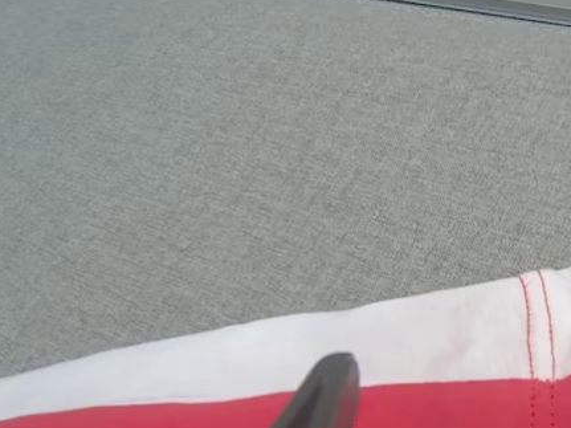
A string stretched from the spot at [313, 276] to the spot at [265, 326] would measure 0.9 inches.
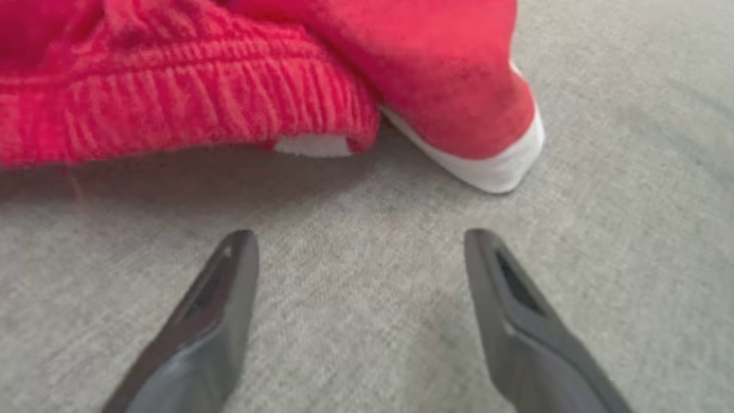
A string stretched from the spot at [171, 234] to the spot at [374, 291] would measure 1.9 inches.
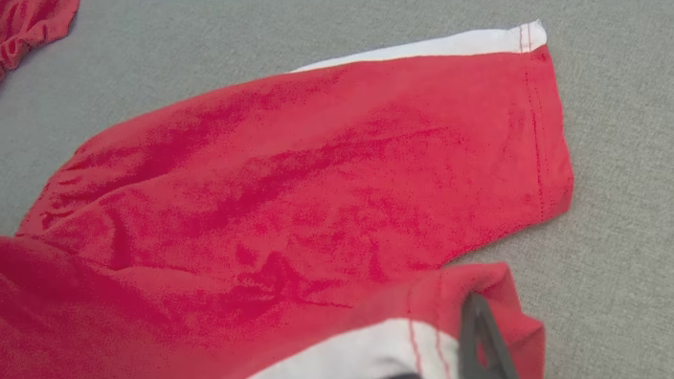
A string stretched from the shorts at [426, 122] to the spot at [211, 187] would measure 5.1 inches.
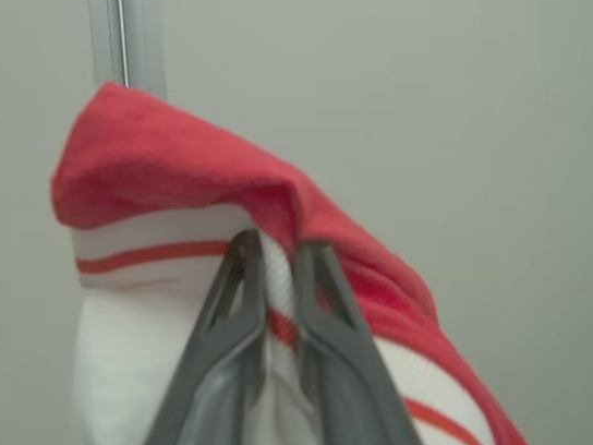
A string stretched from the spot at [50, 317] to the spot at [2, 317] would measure 1.7 inches.
